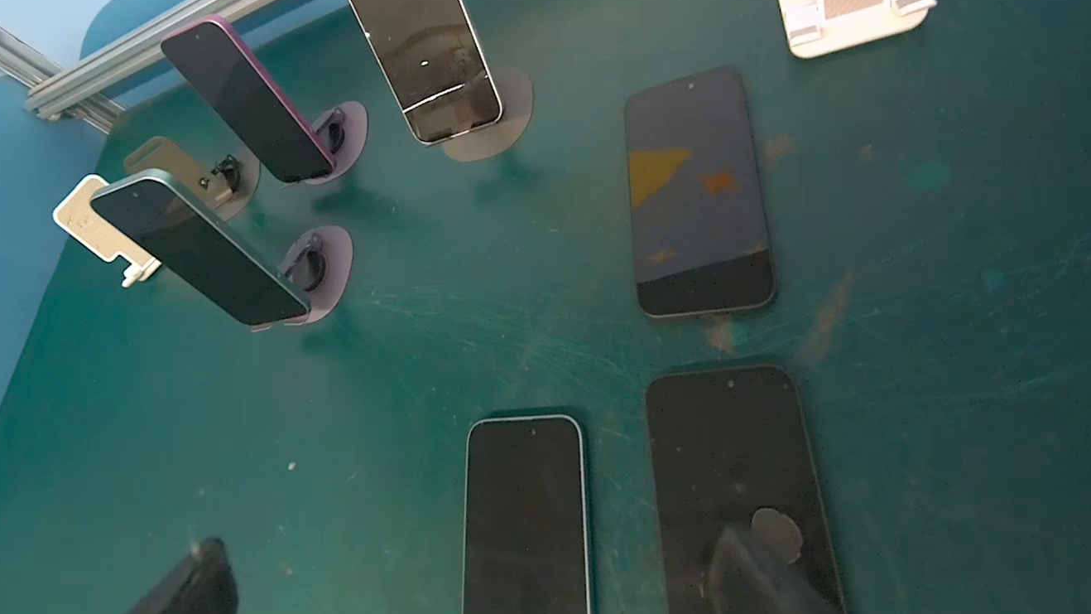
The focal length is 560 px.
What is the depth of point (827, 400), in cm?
25.8
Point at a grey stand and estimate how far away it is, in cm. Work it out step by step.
Location: (477, 146)
Edges: (465, 162), (527, 75)
Span in pixels = √((527 - 465)² + (162 - 75)²) = 107 px
Real span ≈ 8.0 cm
Distance = focal length × real span / span in pixels = 560 × 8.0 / 107 = 41.9 cm
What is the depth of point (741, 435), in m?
0.26
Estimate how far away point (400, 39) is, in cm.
36.9
